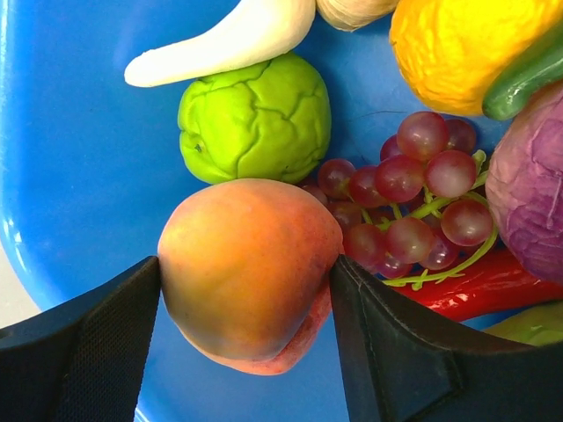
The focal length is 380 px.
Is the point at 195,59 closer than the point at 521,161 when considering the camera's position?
No

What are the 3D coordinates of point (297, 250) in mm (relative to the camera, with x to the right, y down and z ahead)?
(5, 13, 125)

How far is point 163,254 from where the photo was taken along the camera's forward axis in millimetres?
129

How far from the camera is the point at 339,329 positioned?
0.128 m

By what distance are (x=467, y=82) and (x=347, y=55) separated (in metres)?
0.078

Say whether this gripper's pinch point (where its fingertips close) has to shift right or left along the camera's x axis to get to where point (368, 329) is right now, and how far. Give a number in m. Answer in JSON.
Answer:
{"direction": "right", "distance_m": 0.036}

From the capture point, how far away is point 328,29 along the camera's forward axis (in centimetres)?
17.7

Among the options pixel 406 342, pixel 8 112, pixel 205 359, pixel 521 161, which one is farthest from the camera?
pixel 205 359

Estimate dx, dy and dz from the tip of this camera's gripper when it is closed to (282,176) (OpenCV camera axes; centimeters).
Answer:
(1.4, -3.6, 2.0)

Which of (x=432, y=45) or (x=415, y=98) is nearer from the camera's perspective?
(x=432, y=45)

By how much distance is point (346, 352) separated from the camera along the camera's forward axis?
0.390ft

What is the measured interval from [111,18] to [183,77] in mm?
32

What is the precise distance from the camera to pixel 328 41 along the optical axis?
17.9 centimetres

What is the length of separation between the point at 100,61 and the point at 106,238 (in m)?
0.082

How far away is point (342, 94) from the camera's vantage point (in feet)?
0.609

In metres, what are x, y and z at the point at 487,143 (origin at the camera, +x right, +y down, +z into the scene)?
(0.079, -0.026, 0.150)

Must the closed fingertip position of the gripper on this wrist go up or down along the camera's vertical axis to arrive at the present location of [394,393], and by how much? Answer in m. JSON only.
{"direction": "down", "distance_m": 0.017}

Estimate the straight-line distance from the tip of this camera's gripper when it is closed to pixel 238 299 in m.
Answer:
0.031

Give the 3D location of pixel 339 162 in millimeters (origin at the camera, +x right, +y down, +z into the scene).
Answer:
(26, -22, 176)

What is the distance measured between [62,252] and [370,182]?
0.140 metres

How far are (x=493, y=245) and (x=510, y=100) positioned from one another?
72 millimetres

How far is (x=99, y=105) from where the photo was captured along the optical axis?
150mm

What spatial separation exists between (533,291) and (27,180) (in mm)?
203

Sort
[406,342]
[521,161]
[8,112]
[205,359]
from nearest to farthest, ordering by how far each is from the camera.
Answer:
[406,342]
[521,161]
[8,112]
[205,359]

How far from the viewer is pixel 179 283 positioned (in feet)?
0.405

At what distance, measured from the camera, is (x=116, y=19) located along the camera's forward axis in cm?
13.3

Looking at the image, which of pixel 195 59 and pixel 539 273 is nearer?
pixel 539 273
